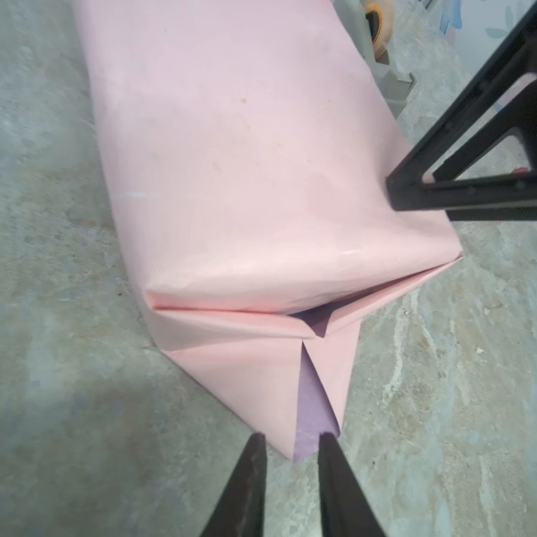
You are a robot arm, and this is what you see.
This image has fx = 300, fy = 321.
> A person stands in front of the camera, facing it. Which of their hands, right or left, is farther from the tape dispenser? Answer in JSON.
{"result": "right"}
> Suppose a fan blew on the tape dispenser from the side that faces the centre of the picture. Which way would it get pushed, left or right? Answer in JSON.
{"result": "right"}
